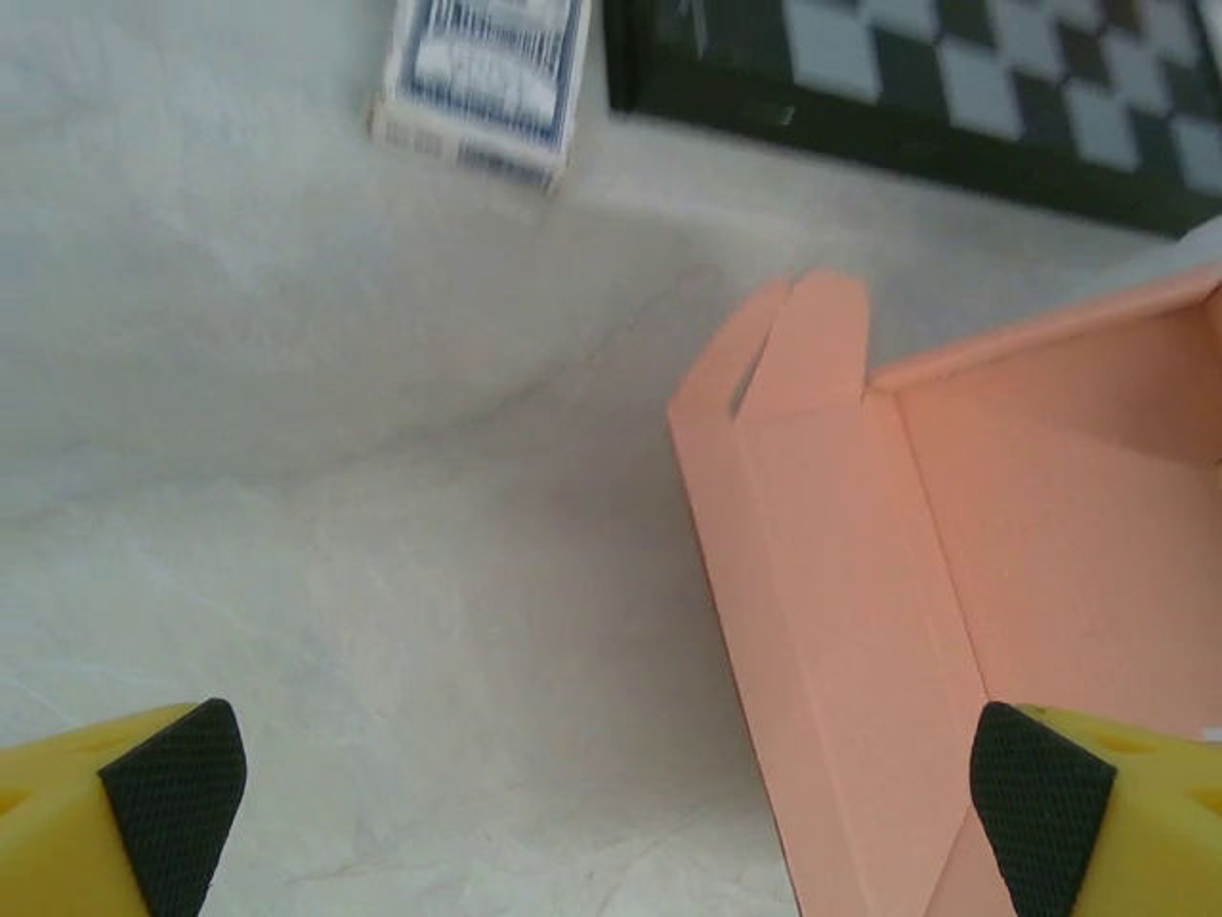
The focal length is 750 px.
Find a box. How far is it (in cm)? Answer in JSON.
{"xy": [482, 81], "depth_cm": 24.8}
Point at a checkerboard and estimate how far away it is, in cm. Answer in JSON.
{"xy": [1104, 81], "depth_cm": 36.1}
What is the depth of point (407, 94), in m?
0.235
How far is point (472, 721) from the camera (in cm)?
21.5
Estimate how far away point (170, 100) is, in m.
0.226
